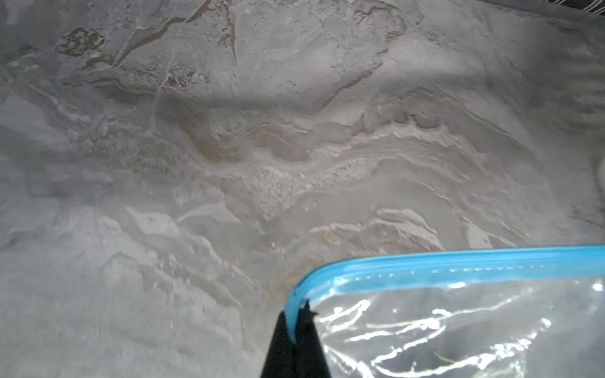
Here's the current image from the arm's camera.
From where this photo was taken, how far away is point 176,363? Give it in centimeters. 16.8 cm
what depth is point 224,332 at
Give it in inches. 7.0 in
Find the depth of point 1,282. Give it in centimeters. 14.5 cm
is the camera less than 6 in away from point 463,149 no
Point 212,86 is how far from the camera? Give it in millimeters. 186 mm
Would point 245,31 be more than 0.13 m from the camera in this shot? yes
